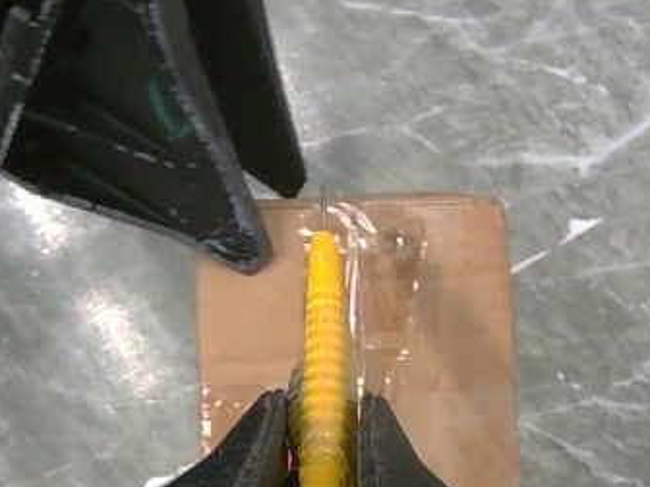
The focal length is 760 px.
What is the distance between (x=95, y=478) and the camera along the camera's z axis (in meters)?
0.455

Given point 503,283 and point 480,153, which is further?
point 480,153

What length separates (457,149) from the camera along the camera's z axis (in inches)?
18.40

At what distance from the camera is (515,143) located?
1.529ft

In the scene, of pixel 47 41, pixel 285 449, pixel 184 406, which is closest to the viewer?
pixel 285 449

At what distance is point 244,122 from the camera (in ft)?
0.868

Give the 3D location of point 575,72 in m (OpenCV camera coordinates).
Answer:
(0.153, -0.103, 0.469)

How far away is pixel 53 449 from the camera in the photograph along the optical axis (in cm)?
45.9

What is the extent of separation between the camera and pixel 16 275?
0.472m

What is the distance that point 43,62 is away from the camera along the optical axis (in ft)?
0.637

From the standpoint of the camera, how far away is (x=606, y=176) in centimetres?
46.1

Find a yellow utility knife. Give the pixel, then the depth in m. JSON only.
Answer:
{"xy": [325, 344], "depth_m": 0.149}

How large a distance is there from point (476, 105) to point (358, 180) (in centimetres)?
8.5

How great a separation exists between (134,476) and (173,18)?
337 millimetres

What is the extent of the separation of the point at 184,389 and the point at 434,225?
26.2 centimetres

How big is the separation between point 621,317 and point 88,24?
361 millimetres

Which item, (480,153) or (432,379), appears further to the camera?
(480,153)

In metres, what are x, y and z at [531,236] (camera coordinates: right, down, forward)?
(0.125, -0.004, 0.459)
